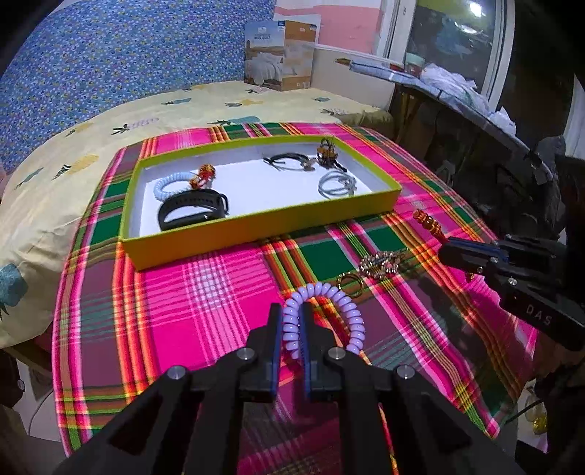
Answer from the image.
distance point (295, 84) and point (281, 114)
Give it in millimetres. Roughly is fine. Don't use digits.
Seven hundred sixty-three millimetres
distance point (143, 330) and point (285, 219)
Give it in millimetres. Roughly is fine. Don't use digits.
One hundred thirty-seven millimetres
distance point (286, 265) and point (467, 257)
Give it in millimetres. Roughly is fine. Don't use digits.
One hundred forty-one millimetres
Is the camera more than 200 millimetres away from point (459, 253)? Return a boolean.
False
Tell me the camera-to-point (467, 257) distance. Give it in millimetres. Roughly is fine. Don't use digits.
One hundred twenty-six millimetres
